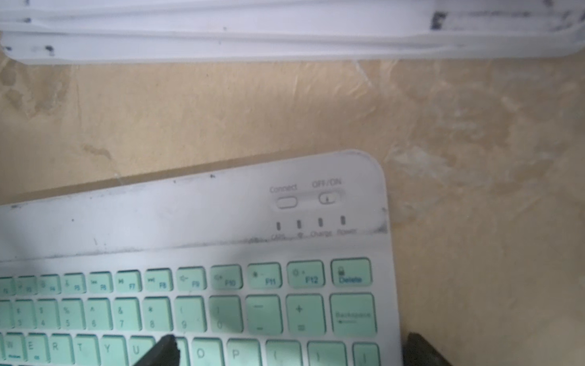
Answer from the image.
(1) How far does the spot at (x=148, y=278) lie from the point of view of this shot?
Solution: 11.7 centimetres
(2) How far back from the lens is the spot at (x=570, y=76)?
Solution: 8.6 centimetres
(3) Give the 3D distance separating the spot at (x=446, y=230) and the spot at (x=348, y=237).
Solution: 3.4 centimetres
